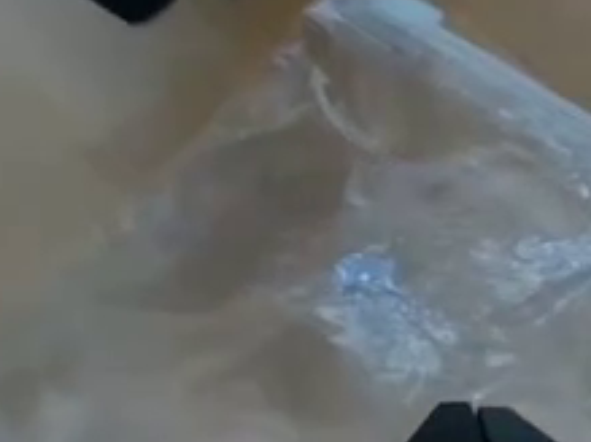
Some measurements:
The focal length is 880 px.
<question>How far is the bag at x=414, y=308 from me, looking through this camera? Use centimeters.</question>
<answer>16.7 centimeters</answer>
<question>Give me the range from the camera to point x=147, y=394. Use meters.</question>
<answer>0.178 meters</answer>
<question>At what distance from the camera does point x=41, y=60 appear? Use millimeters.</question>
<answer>234 millimeters</answer>
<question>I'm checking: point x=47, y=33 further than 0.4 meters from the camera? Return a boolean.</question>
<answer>false</answer>
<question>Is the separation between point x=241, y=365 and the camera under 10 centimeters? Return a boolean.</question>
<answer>false</answer>
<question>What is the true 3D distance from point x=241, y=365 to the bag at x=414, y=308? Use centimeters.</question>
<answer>3.6 centimeters</answer>
